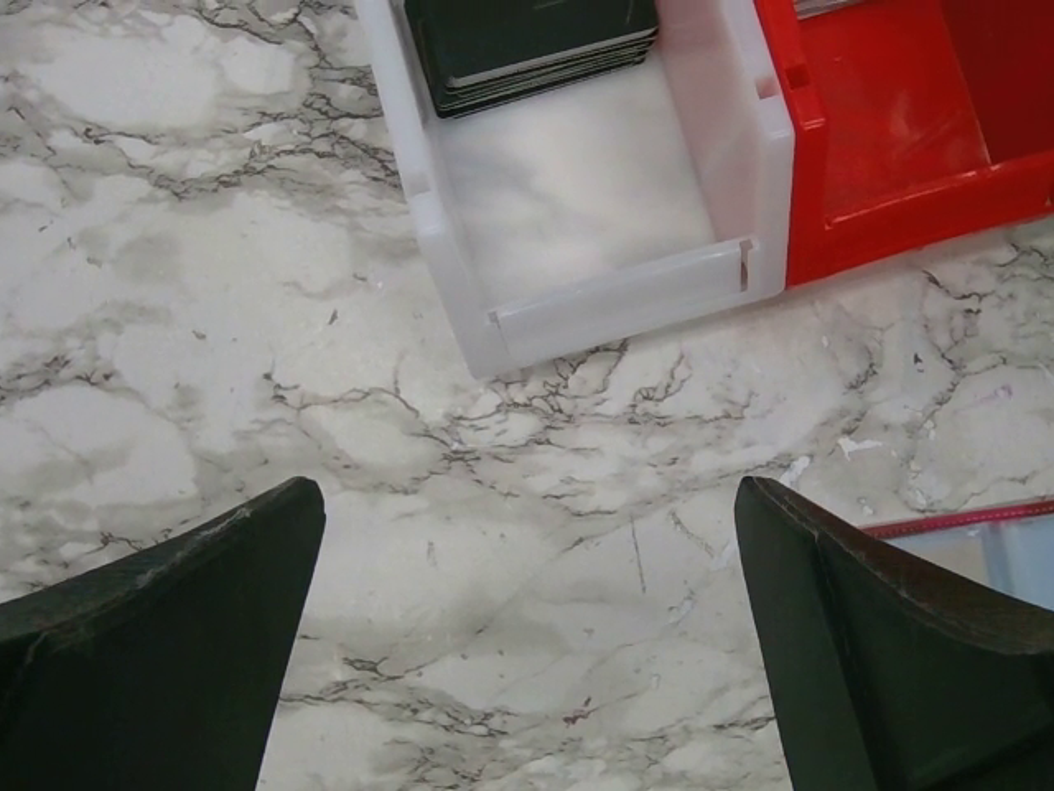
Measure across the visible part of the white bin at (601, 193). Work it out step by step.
Real span: about 11.8 cm
Edges: (406, 193), (781, 95)
Apparent span = sqrt((781 - 406)^2 + (193 - 95)^2) = 388 px
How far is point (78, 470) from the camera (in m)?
0.288
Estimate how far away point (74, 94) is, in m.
0.296
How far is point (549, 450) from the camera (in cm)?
29.0
